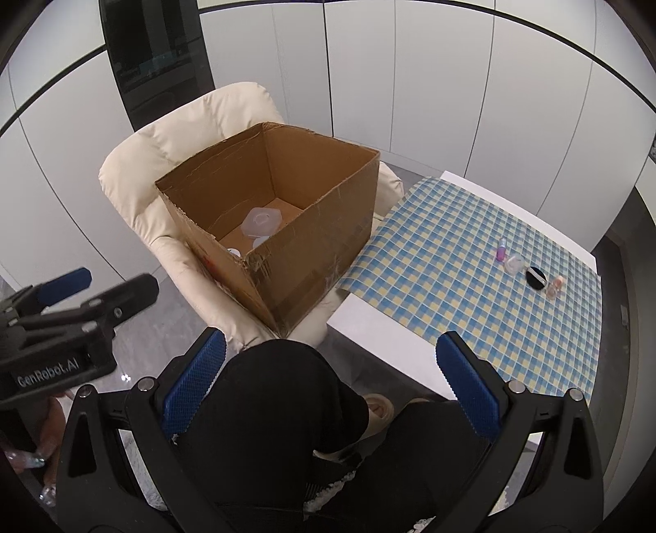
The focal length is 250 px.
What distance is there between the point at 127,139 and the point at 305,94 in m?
1.085

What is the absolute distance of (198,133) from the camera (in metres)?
0.518

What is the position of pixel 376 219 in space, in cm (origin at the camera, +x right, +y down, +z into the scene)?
(11.2, -9.6, 59.4)

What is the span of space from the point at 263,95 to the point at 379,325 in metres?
0.647

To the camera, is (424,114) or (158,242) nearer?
(158,242)

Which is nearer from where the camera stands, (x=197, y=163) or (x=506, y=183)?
(x=197, y=163)

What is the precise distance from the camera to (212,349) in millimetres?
94

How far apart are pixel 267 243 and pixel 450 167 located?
51.20 inches

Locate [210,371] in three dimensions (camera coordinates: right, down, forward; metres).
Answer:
(-0.050, 0.047, 0.089)

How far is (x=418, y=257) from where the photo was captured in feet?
1.506

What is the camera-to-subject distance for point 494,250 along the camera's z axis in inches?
18.01

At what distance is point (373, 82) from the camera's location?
1125mm

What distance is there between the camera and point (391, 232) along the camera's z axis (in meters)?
0.496

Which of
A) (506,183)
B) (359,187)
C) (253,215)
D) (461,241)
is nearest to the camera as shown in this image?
(359,187)

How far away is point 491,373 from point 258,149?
0.585 meters

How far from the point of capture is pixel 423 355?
347 mm

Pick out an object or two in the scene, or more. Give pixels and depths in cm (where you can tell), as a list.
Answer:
- pink bottle (501,249): 43.9 cm
- black round compact (536,278): 38.8 cm
- open cardboard box (312,254): 34.9 cm
- peach bottle (556,287)
- clear plastic lid (261,222)
- clear jar (515,263)

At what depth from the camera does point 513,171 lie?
38.25 inches
